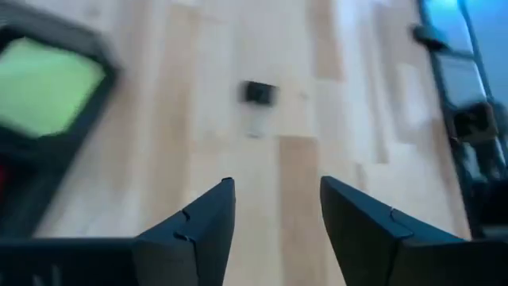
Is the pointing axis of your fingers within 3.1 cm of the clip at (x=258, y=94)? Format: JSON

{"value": true}

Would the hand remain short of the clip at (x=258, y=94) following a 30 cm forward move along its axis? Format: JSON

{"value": false}

